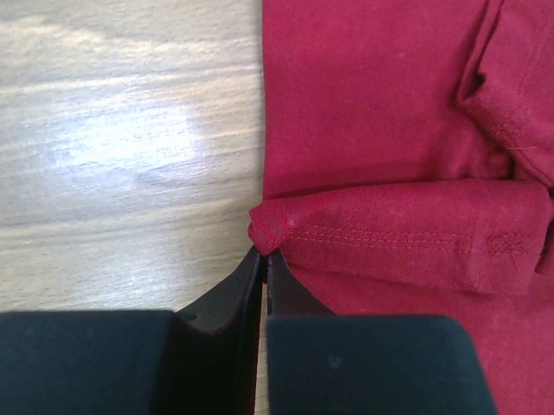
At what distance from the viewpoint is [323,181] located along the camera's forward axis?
155mm

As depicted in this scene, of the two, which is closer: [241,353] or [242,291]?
[241,353]

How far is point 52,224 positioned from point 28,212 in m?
0.01

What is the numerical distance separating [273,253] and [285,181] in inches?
1.39

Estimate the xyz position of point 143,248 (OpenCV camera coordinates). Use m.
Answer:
(-0.063, 0.017, 0.156)

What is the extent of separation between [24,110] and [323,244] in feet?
0.44

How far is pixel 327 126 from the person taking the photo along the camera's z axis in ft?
0.49

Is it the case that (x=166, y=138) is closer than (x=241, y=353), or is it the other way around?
(x=241, y=353)

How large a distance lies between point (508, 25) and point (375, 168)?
8.0 centimetres

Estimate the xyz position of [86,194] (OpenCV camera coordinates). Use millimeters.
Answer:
(-84, -7, 147)

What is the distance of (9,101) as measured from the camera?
13.5 cm

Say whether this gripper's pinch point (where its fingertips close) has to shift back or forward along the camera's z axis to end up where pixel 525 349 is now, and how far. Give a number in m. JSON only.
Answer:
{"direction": "forward", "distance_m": 0.030}

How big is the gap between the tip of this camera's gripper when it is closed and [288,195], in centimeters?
2.8

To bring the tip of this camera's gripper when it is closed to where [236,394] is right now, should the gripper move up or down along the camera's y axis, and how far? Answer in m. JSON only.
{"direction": "down", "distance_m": 0.017}

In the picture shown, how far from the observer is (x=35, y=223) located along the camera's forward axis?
147 mm

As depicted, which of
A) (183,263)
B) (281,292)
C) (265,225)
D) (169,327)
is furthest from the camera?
(183,263)

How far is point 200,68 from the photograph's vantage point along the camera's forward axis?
14.2 centimetres

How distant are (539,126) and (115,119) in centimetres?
17.7

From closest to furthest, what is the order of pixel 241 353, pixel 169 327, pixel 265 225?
1. pixel 169 327
2. pixel 241 353
3. pixel 265 225

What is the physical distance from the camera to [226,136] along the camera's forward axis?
0.491ft

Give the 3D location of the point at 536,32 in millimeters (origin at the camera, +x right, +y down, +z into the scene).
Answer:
(110, -77, 144)

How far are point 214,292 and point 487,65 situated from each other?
143 mm

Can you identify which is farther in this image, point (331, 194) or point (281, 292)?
point (331, 194)

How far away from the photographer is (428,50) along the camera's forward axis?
0.480ft

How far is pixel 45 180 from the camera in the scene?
5.66 inches

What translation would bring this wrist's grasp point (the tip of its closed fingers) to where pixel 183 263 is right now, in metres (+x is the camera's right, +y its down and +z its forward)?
(-0.039, 0.006, 0.011)

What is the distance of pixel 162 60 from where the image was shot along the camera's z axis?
0.14m
